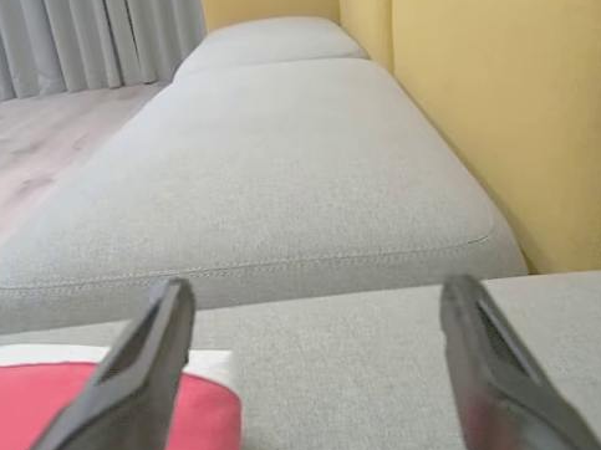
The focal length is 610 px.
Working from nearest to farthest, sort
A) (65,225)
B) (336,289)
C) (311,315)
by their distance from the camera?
(311,315), (336,289), (65,225)

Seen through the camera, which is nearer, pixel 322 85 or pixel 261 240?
pixel 261 240

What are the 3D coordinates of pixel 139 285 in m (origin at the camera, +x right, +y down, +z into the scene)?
(-0.150, 0.057, 0.575)

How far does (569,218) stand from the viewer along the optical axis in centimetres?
58.4

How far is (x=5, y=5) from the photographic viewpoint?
337.9 cm

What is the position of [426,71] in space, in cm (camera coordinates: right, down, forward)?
(23.2, -28.3, 114.0)

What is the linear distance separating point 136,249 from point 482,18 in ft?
1.70

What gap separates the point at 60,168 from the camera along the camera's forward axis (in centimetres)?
212.7

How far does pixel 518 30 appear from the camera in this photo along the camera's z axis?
664 millimetres

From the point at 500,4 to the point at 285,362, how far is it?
553 mm

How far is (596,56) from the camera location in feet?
1.70

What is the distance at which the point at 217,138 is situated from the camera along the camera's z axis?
873 mm

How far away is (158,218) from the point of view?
0.64 m

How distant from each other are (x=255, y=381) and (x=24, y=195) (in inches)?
70.21

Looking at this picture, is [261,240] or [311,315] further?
[261,240]

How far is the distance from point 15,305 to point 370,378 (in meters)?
0.40

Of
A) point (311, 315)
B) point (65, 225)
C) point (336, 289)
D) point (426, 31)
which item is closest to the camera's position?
point (311, 315)

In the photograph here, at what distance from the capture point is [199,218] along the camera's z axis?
627mm

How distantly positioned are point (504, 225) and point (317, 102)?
1.665 ft

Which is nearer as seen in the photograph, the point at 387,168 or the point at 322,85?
the point at 387,168

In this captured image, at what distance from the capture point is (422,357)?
0.34m

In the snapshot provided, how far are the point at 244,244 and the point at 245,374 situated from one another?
25.9 cm

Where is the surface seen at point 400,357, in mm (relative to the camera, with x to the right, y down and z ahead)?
(56, 75, 344)
